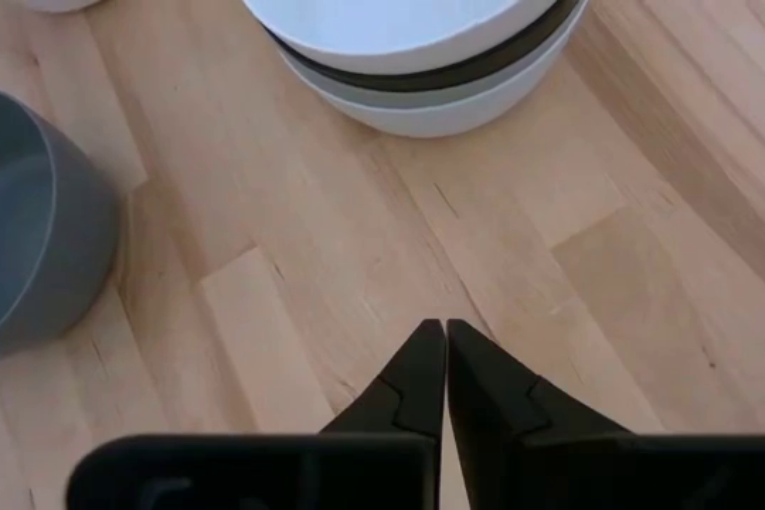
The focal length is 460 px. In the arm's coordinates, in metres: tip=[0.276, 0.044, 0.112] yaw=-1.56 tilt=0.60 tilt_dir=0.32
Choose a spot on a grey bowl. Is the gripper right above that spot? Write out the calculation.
Grey bowl: pixel (20, 228)
Spot straight below the gripper: (479, 344)
Offset right in the image: about -0.294 m
Offset up in the image: about 0.074 m
Image right, in the arm's axes = (cos(yaw), sin(yaw)) = (cos(-1.56), sin(-1.56)) = (0.011, -1.000)
Image up, in the arm's axes = (-sin(yaw), cos(yaw)) = (1.000, 0.011)
Move = offset right * image right + offset up * image up = -0.294 * (0.011, -1.000) + 0.074 * (1.000, 0.011) = (0.071, 0.295) m
New position = tip + move = (0.276, 0.044) + (0.071, 0.295) = (0.347, 0.339) m
Length of the move = sqrt(0.071^2 + 0.295^2) = 0.303 m
Lined up (within 0.02 m)? 0.303 >= 0.02, so no
